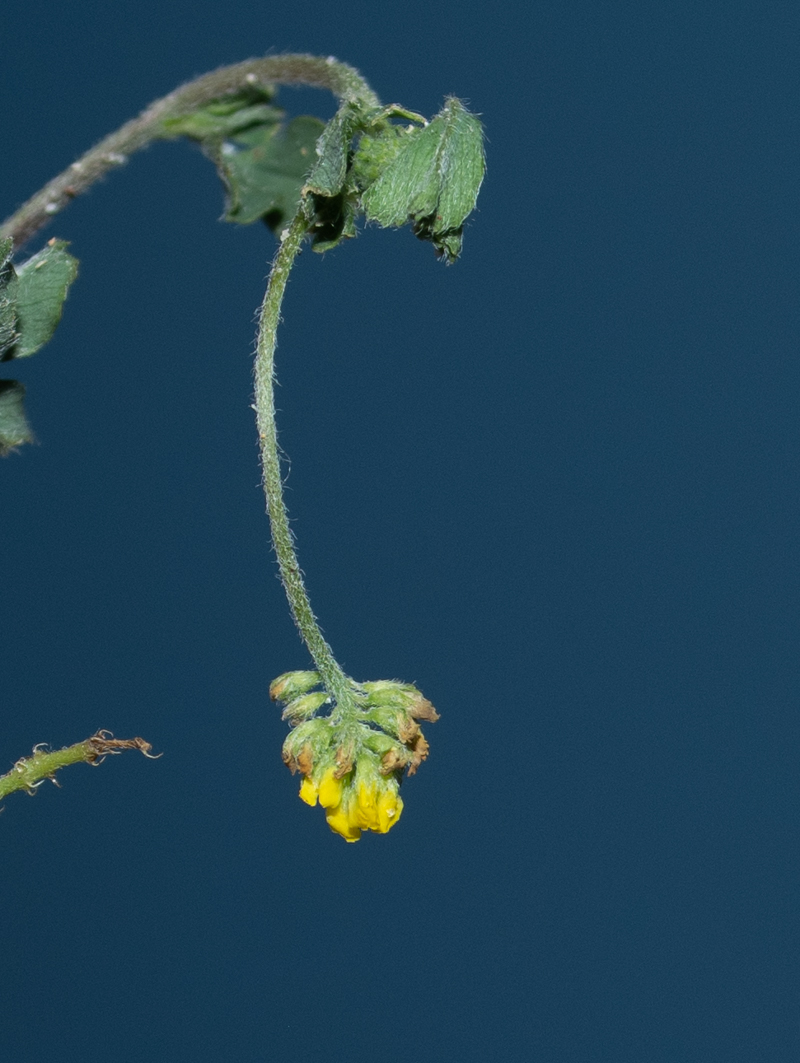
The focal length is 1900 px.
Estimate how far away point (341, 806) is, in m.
0.081
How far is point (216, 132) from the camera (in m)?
0.094
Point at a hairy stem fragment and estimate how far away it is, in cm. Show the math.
Location: (272, 465)
Edge pixels: (298, 214), (340, 707)
Size in the image = √((340 - 298)² + (707 - 214)²) = 495 px
Real size ≈ 2.1 cm
Distance = focal length × real size / size in the image = 1900 × 2.1 / 495 = 8.1 cm
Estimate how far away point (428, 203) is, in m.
0.080
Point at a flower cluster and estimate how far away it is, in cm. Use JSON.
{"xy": [353, 748], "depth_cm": 8.0}
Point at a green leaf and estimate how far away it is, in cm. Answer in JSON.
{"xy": [433, 180], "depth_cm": 8.0}
